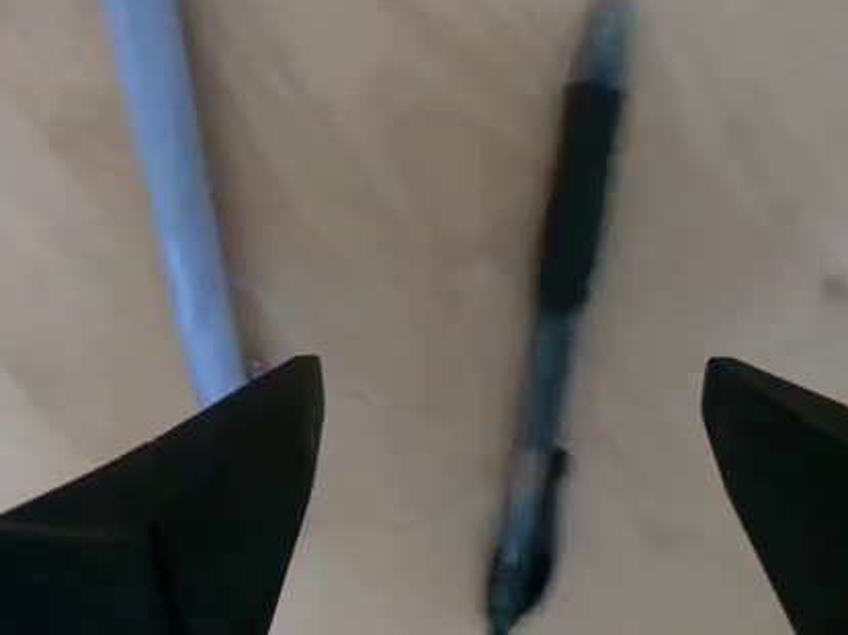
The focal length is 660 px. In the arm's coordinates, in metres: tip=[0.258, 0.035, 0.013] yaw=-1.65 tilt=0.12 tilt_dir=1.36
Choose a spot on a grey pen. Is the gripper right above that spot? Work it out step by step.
Grey pen: at (166, 195)
Spot straight below the gripper: (511, 328)
Offset right in the image: about -0.061 m
Offset up in the image: about 0.027 m
Image right, in the arm's axes = (cos(yaw), sin(yaw)) = (cos(-1.65), sin(-1.65)) = (-0.079, -0.997)
Image up, in the arm's axes = (-sin(yaw), cos(yaw)) = (0.997, -0.079)
Move = offset right * image right + offset up * image up = -0.061 * (-0.079, -0.997) + 0.027 * (0.997, -0.079) = (0.032, 0.059) m
New position = tip + move = (0.258, 0.035) + (0.032, 0.059) = (0.290, 0.094) m
Length of the move = sqrt(0.032^2 + 0.059^2) = 0.067 m
Lined up (within 0.02 m)? 0.067 >= 0.02, so no
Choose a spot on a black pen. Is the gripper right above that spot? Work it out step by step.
Black pen: at (556, 341)
Spot straight below the gripper: (511, 328)
Offset right in the image: about 0.008 m
Offset up in the image: about -0.001 m
Image right, in the arm's axes = (cos(yaw), sin(yaw)) = (cos(-1.65), sin(-1.65)) = (-0.079, -0.997)
Image up, in the arm's axes = (-sin(yaw), cos(yaw)) = (0.997, -0.079)
Move = offset right * image right + offset up * image up = 0.008 * (-0.079, -0.997) + (-0.001) * (0.997, -0.079) = (-0.002, -0.008) m
New position = tip + move = (0.258, 0.035) + (-0.002, -0.008) = (0.256, 0.027) m
Length of the move = sqrt((-0.002)^2 + (-0.008)^2) = 0.008 m
Lined up (within 0.02 m)? 0.008 < 0.02, so yes
